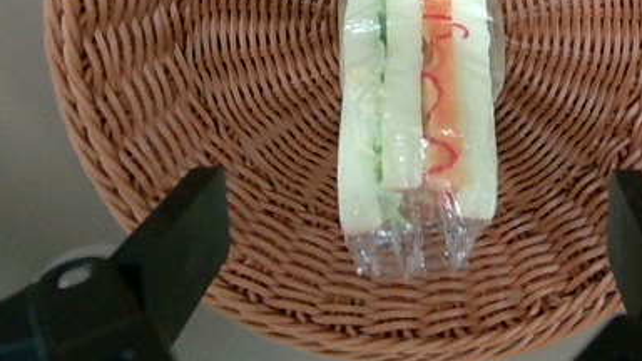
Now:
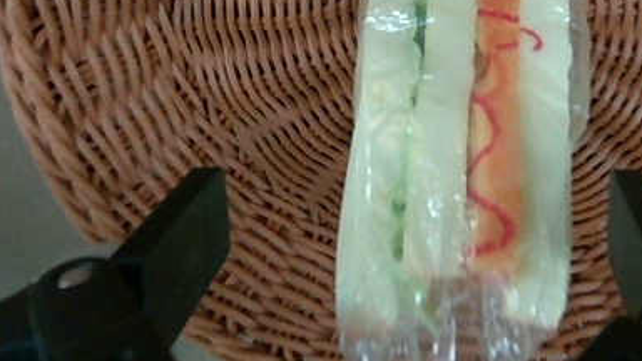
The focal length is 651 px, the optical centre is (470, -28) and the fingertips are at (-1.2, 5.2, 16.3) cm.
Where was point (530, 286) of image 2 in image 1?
[471, 192]
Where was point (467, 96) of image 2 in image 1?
[419, 71]
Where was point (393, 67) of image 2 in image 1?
[366, 56]
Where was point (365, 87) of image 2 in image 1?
[347, 72]
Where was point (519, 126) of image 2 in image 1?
[455, 87]
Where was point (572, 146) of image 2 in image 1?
[494, 100]
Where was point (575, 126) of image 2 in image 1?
[496, 86]
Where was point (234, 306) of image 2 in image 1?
[254, 281]
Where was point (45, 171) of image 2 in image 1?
[95, 180]
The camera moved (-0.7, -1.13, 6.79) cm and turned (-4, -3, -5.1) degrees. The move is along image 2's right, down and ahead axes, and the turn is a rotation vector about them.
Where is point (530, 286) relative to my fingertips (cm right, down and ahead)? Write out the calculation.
In image 1: (471, 192)
Lens distortion: small
Corrected for the turn = (471, 192) rotated by (4, 3, 5.1) degrees = (488, 143)
Shift in y = 143 - 286 = -143 px
Pixels from centre = 143 - (-28) = 171 px
Depth = (focal length * move down - pixels from centre * move ahead) / shift = (651 * (-1.13) - 171 * 6.79) / (-143) = (-735.63 - 1161.09) / (-143) = -1896.72 / (-143) = 13.3 cm
Right of the camera = (x - centre x) * depth / focal length = (530 - 470) * 13.3 / 651 = 1.2 cm
Down from the camera = (y - centre y) * depth / focal length = (286 - (-28)) * 13.3 / 651 = 6.4 cm
Offset = (right, down, depth) - fingertips = (1.2, 6.4, 13.3) - (-1.2, 5.2, 16.3) = (2.4, 1.2, -3.0) cm
Between the fingers? maybe
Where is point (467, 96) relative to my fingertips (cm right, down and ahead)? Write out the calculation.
In image 1: (419, 71)
Lens distortion: small
Corrected for the turn = (419, 71) rotated by (4, 3, 5.1) degrees = (447, 21)
Shift in y = 21 - 96 = -75 px
Pixels from centre = 21 - (-28) = 49 px
Depth = (focal length * move down - pixels from centre * move ahead) / shift = (651 * (-1.13) - 49 * 6.79) / (-75) = (-735.63 - 332.71) / (-75) = -1068.34 / (-75) = 14.2 cm
Right of the camera = (x - centre x) * depth / focal length = (467 - 470) * 14.2 / 651 = -0.1 cm
Down from the camera = (y - centre y) * depth / focal length = (96 - (-28)) * 14.2 / 651 = 2.7 cm
Offset = (right, down, depth) - fingertips = (-0.1, 2.7, 14.2) - (-1.2, 5.2, 16.3) = (1.1, -2.5, -2.1) cm
Between the fingers? no
